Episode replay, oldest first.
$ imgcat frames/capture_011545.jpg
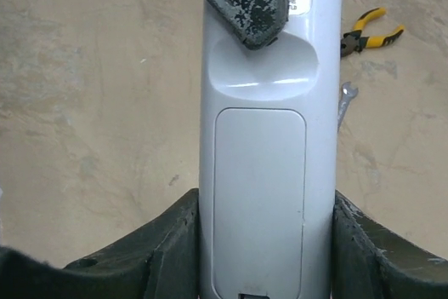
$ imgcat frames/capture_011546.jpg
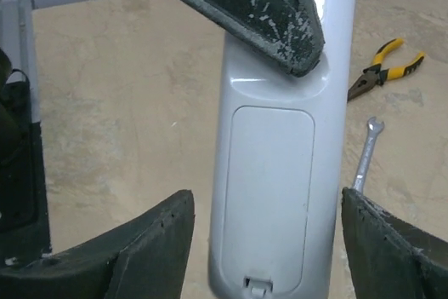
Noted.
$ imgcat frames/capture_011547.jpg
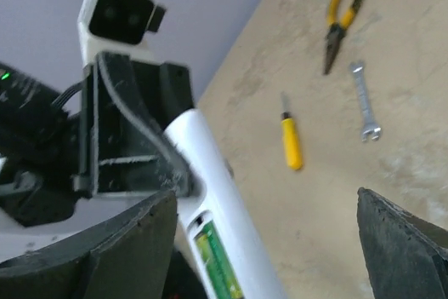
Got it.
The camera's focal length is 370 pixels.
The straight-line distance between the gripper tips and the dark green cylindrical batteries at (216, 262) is 2.6 in.
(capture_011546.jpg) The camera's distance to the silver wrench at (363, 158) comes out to 16.8 in.
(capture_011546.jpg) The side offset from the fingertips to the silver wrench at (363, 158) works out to 4.3 in to the right.
